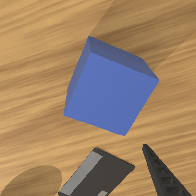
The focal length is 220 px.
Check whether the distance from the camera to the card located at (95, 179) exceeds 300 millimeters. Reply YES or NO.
NO
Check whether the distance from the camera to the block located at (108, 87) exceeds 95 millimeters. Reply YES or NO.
YES
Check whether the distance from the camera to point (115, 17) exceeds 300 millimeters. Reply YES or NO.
NO
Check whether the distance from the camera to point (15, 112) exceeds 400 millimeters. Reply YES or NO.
NO
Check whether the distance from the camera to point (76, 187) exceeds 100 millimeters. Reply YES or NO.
YES
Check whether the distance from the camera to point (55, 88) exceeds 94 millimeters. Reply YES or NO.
YES
